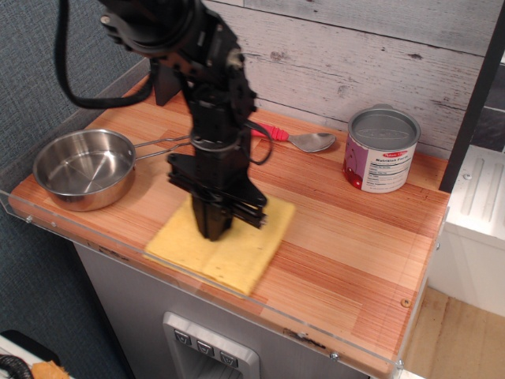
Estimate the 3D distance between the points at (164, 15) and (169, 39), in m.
0.02
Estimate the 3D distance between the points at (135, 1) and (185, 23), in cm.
3.2
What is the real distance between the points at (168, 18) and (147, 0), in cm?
1.7
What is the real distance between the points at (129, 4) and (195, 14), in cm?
3.6
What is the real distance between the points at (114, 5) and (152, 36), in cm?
2.7
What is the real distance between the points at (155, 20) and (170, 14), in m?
0.009
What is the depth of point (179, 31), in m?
0.25
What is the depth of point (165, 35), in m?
0.25
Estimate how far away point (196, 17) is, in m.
0.24
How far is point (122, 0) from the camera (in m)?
0.22
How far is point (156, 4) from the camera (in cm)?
22.2
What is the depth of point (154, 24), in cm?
23.8
